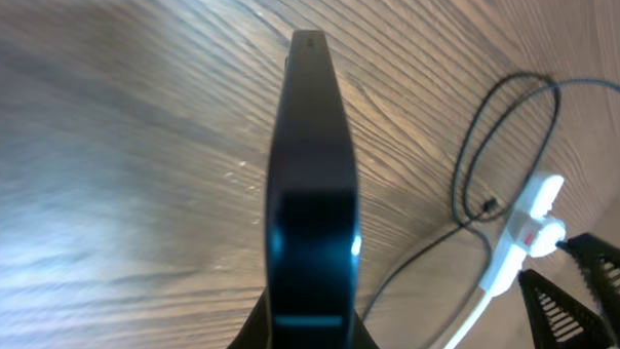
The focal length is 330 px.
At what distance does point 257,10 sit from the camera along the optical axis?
17.6 cm

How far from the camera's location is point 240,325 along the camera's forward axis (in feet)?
0.907

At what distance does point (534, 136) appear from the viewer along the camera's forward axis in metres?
0.409

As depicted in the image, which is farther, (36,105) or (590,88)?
(590,88)

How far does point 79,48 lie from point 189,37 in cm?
4.8

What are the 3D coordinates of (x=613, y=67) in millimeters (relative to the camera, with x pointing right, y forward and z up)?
(408, 445, 144)

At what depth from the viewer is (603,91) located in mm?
462

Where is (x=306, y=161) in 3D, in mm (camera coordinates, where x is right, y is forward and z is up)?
(-1, 51, 2)

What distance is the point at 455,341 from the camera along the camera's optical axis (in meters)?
0.575

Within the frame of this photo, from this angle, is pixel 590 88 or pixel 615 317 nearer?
pixel 615 317

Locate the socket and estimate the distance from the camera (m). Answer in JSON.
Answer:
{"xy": [528, 215], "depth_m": 0.456}

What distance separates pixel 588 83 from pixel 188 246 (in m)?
0.513

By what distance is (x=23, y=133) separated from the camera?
147 mm

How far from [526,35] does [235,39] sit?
0.931ft

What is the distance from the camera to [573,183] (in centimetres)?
56.0

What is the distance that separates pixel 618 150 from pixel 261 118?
0.732 meters

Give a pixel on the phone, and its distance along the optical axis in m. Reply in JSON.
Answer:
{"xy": [311, 164], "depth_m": 0.050}

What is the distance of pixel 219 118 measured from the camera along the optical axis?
191 mm

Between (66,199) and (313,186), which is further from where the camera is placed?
(66,199)
